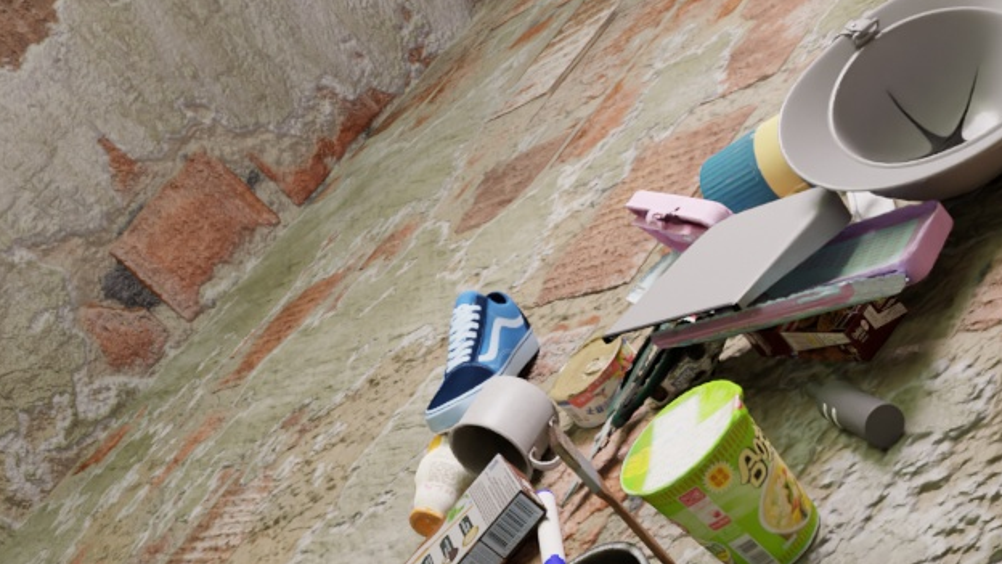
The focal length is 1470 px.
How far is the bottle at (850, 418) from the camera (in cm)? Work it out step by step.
Opposite edges: (808, 386), (902, 437)
Physical size ≈ 7.4 cm
Size in pixels = √((902 - 808)² + (437 - 386)²) = 107 px
Depth = focal length × physical size / size in pixels = 1470 × 7.4 / 107 = 101.7 cm
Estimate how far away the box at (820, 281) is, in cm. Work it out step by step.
Opposite edges: (651, 337), (949, 233)
Physical size ≈ 23.6 cm
Size in pixels = √((949 - 651)² + (337 - 233)²) = 316 px
Depth = focal length × physical size / size in pixels = 1470 × 23.6 / 316 = 109.8 cm
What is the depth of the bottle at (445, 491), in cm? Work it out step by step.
Opposite edges: (447, 434), (422, 536)
Physical size ≈ 9.8 cm
Size in pixels = √((447 - 422)² + (536 - 434)²) = 105 px
Depth = focal length × physical size / size in pixels = 1470 × 9.8 / 105 = 137.2 cm
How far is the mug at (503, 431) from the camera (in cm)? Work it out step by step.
Opposite edges: (454, 425), (553, 424)
Physical size ≈ 9.0 cm
Size in pixels = √((553 - 454)² + (425 - 424)²) = 99 px
Depth = focal length × physical size / size in pixels = 1470 × 9.0 / 99 = 133.6 cm
